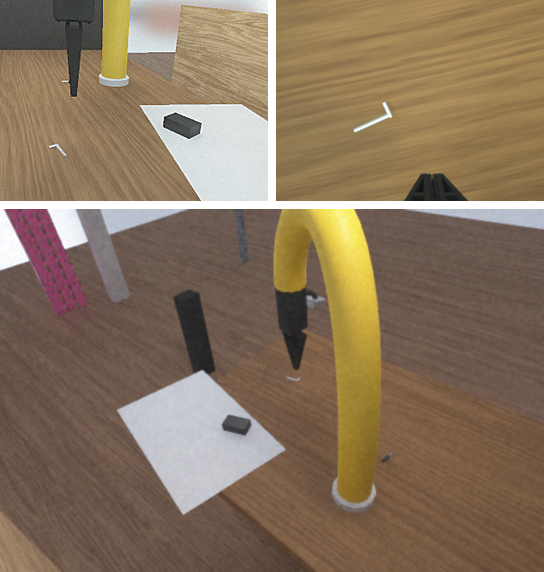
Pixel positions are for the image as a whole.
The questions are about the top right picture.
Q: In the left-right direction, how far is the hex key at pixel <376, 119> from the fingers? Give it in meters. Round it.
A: Approximately 0.05 m left.
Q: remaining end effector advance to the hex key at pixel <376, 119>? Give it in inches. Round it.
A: Around 3 in to go.
